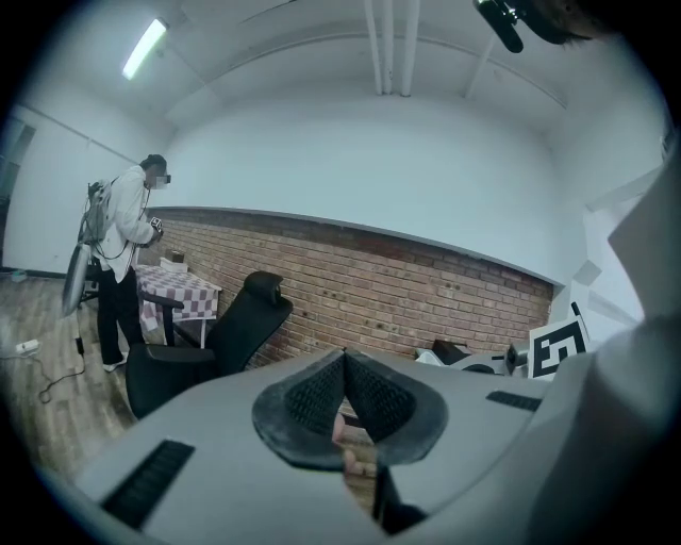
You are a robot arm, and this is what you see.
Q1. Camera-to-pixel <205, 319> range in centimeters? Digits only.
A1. 107.9

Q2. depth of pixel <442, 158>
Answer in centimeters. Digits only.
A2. 86.2

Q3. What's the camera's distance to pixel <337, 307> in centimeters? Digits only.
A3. 103.7

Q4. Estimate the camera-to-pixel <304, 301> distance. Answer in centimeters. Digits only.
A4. 107.6

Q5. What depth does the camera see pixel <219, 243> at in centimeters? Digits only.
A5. 125.8

